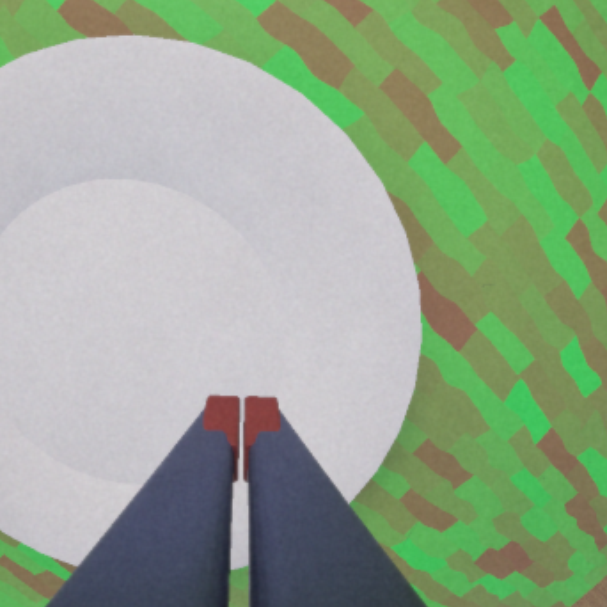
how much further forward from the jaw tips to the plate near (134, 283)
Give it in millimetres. The plate near (134, 283) is 45 millimetres ahead.
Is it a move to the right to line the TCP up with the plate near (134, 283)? no
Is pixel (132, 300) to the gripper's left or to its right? left
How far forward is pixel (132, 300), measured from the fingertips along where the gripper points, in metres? Approx. 0.046 metres.
